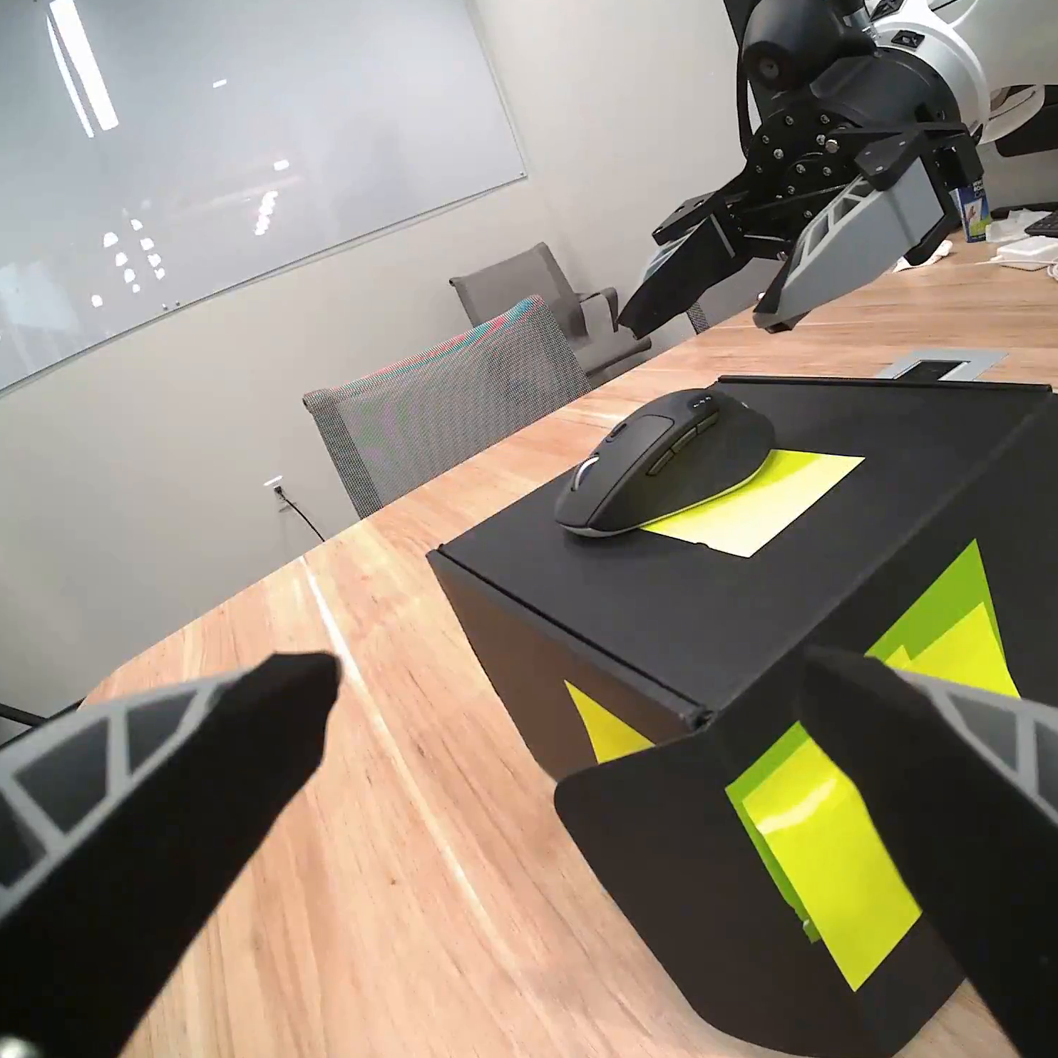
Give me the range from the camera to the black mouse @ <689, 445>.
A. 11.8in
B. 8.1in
A
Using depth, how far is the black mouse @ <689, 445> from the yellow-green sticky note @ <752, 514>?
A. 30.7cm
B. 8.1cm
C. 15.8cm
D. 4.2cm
D
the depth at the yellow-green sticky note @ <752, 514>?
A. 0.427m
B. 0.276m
B
